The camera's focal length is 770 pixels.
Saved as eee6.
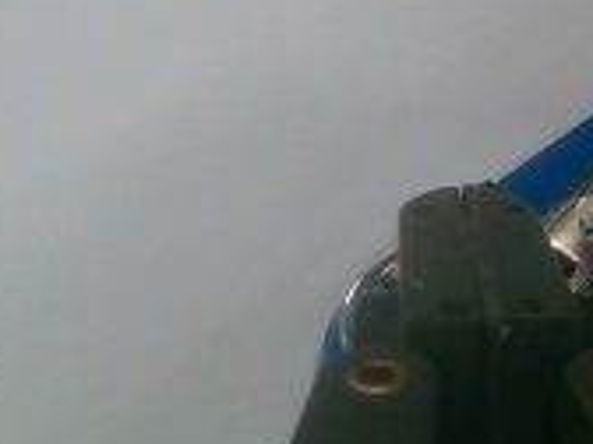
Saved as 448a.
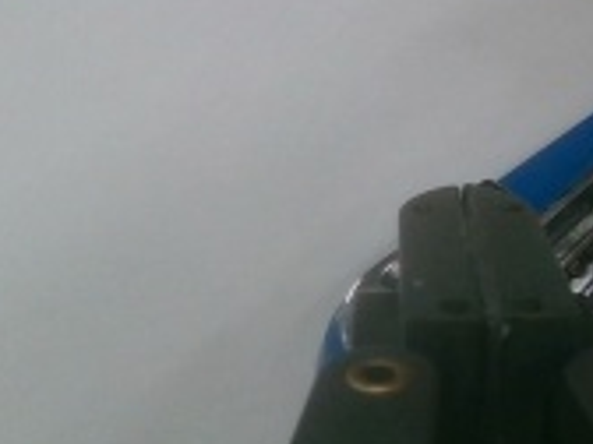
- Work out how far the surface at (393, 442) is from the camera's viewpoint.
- ~6 centimetres
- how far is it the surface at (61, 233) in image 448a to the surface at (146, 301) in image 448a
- ~3 centimetres
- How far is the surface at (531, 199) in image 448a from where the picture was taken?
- ~14 centimetres
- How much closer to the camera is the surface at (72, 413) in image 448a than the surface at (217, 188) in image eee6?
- 3 centimetres
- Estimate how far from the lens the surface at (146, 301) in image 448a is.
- ~16 centimetres
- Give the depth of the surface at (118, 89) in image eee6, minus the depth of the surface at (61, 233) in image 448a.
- 3 centimetres
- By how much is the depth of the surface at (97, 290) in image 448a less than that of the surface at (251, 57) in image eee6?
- 4 centimetres
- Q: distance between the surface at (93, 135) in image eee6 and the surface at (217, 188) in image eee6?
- ~4 centimetres
